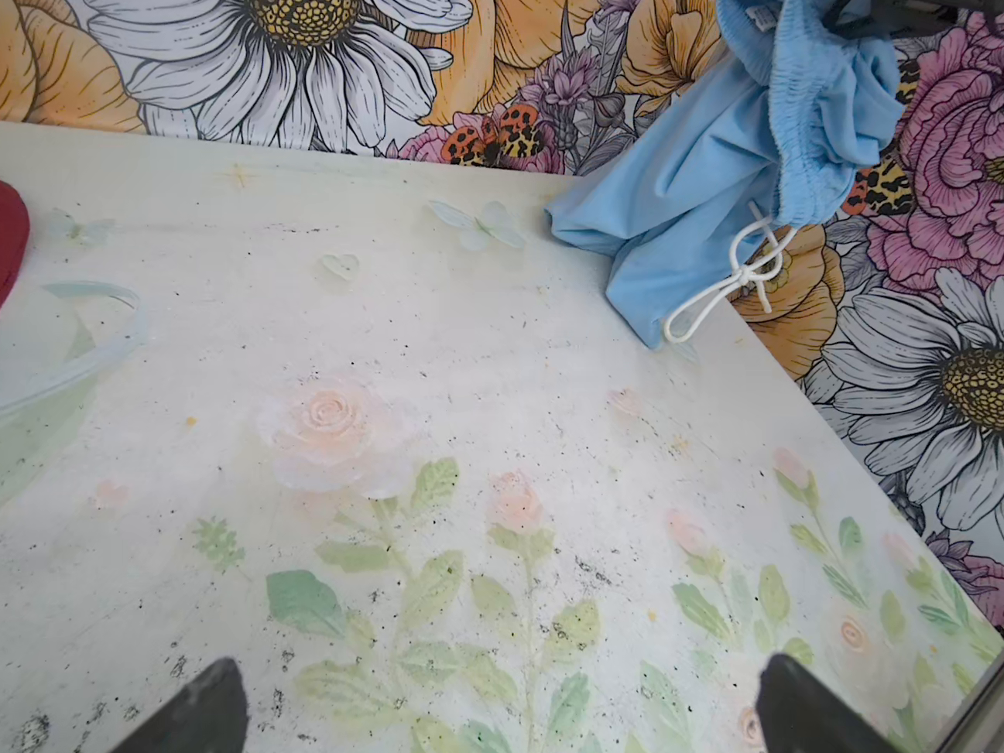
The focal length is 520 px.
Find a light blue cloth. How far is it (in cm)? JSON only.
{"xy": [789, 114], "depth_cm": 43.3}
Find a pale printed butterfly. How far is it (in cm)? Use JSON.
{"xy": [480, 227], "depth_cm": 60.4}
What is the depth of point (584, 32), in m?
0.635
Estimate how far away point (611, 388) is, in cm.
52.3
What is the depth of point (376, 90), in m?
0.576
